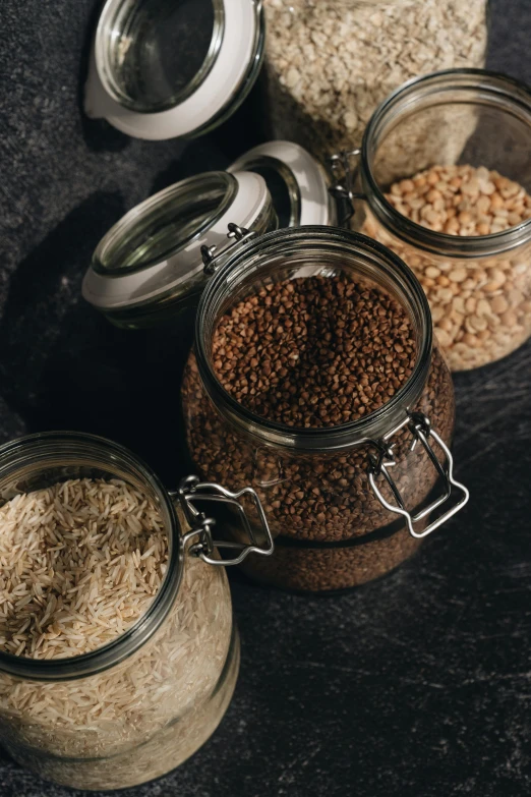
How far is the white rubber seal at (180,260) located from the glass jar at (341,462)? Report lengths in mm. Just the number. 118
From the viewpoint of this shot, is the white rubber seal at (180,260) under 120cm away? yes
